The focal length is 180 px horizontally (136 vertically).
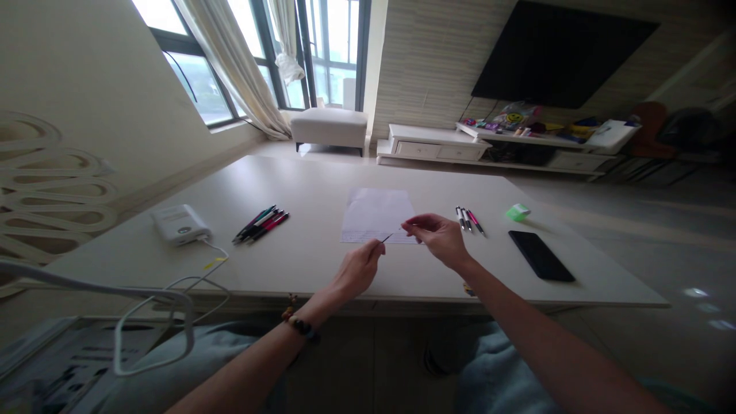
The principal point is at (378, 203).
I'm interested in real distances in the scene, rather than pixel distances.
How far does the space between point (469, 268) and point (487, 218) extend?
14.99 inches

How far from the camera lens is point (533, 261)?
0.43 metres

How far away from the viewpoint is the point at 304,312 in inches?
9.06

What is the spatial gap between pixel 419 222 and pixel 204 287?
1.239 feet

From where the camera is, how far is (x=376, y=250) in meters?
0.32

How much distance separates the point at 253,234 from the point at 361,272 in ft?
0.98

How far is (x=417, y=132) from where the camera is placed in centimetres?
170.6

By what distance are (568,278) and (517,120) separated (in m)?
2.04

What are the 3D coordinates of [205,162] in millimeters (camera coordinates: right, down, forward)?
(-1351, -424, 1426)

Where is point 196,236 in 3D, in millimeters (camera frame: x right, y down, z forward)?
(-381, 90, 382)

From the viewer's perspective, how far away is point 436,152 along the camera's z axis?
1658mm

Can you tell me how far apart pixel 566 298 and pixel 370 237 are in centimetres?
43.6

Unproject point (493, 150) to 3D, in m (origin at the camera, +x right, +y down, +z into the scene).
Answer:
(1.220, -0.741, 1.912)

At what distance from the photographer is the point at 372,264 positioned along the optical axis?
29.2 centimetres

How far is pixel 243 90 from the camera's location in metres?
1.46

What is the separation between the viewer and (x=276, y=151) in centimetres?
188.1

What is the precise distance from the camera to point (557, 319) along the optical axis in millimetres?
587
